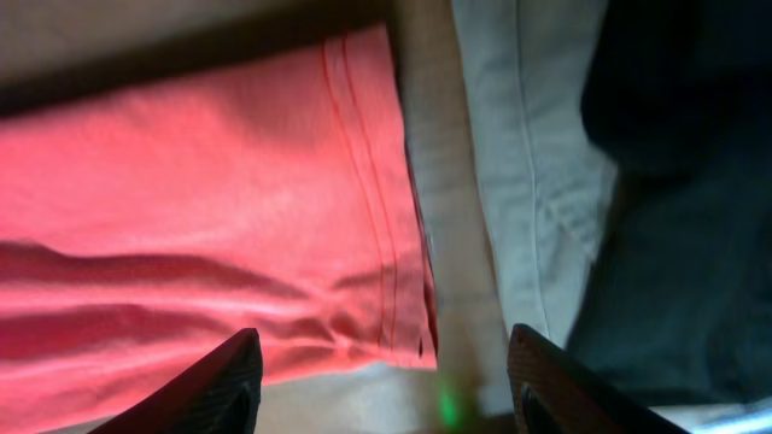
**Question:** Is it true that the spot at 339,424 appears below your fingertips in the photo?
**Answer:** Yes.

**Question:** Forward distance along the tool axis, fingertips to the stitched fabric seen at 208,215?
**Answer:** About 72 mm along the axis.

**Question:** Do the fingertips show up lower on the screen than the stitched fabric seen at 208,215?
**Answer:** Yes.

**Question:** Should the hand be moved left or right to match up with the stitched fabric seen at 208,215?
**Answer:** left

